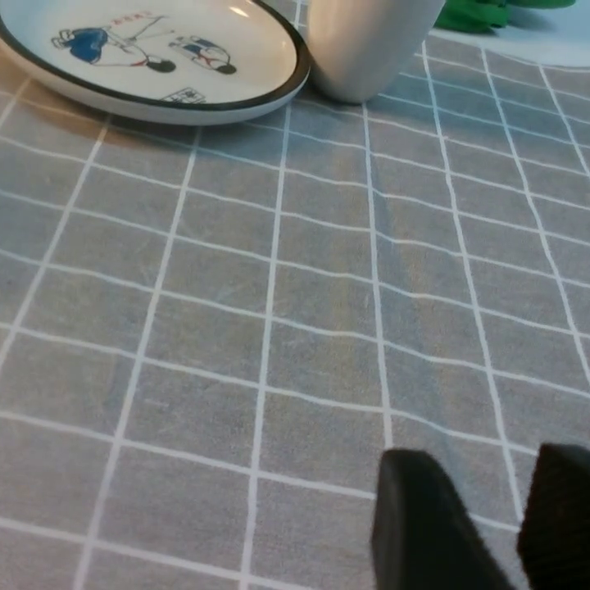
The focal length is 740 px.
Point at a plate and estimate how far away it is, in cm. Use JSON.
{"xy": [179, 62], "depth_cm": 45.5}
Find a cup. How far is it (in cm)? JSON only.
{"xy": [369, 34], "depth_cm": 43.3}
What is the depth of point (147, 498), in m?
0.245
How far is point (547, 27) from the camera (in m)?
0.641
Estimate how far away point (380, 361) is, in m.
0.315
